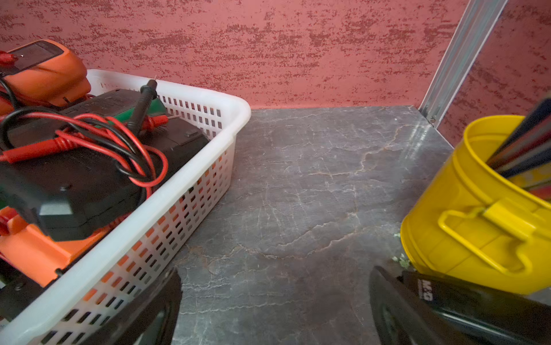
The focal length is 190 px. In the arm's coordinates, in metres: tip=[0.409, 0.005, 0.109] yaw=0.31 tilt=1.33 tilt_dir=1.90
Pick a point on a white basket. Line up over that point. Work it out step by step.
White basket: pixel (192, 200)
Spot straight below the gripper: (281, 331)
Gap right in the image ≈ -0.078 m
Gap up in the image ≈ 0.078 m
Image right, in the arm's axes = (cos(yaw), sin(yaw)) = (cos(0.31), sin(0.31)) = (0.952, 0.305)
Image up, in the arm's axes = (-sin(yaw), cos(yaw)) = (-0.305, 0.952)
Move = gap right × image right + gap up × image up = -0.078 × (0.952, 0.305) + 0.078 × (-0.305, 0.952) = (-0.098, 0.050) m
New position = tip + move = (0.409, 0.005) + (-0.098, 0.050) = (0.311, 0.055) m
Length of the move = √((-0.098)² + 0.050²) = 0.110 m
Already lined up (within 0.02 m)? 0.110 ≥ 0.02, so no
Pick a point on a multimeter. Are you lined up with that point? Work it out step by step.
Multimeter: pixel (44, 74)
Spot straight below the gripper: (281, 331)
Gap right in the image ≈ -0.232 m
Gap up in the image ≈ 0.167 m
Image right, in the arm's axes = (cos(yaw), sin(yaw)) = (cos(0.31), sin(0.31)) = (0.952, 0.305)
Image up, in the arm's axes = (-sin(yaw), cos(yaw)) = (-0.305, 0.952)
Move = gap right × image right + gap up × image up = -0.232 × (0.952, 0.305) + 0.167 × (-0.305, 0.952) = (-0.272, 0.088) m
New position = tip + move = (0.409, 0.005) + (-0.272, 0.088) = (0.137, 0.093) m
Length of the move = √((-0.272)² + 0.088²) = 0.286 m
Lined up (within 0.02 m)? 0.286 ≥ 0.02, so no
